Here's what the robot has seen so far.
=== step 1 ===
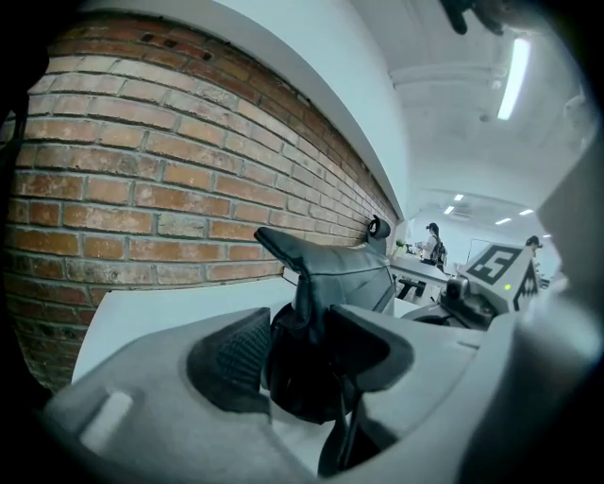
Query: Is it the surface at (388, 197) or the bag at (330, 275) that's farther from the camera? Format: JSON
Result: {"value": "surface at (388, 197)"}
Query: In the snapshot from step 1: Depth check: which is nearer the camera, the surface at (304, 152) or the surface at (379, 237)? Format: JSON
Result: {"value": "surface at (304, 152)"}
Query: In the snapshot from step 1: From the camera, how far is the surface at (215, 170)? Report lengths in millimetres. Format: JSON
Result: {"value_mm": 301}
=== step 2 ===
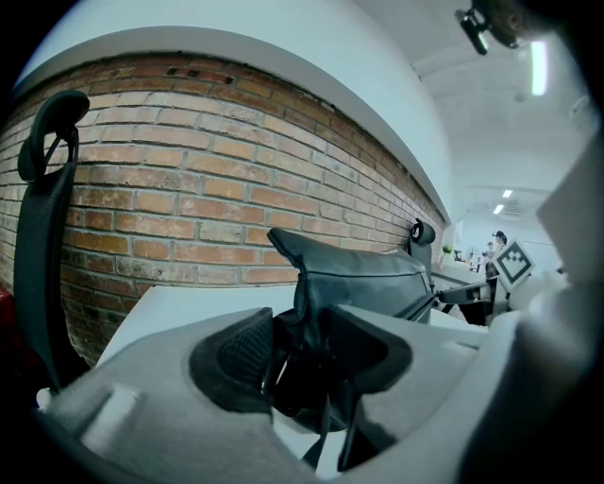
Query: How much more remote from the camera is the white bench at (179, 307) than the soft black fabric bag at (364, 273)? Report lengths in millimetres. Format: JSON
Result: {"value_mm": 125}
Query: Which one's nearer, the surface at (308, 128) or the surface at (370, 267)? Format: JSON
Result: {"value": "surface at (370, 267)"}
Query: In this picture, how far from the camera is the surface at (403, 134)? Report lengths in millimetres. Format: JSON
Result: {"value_mm": 483}
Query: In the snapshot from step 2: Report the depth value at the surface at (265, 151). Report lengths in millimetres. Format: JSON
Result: {"value_mm": 368}
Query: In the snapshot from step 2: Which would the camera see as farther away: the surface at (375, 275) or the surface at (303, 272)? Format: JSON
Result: {"value": "surface at (375, 275)"}
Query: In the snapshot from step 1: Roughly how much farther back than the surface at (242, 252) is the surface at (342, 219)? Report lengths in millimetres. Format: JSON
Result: {"value_mm": 381}
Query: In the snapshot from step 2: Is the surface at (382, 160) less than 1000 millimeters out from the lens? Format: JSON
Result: {"value": true}
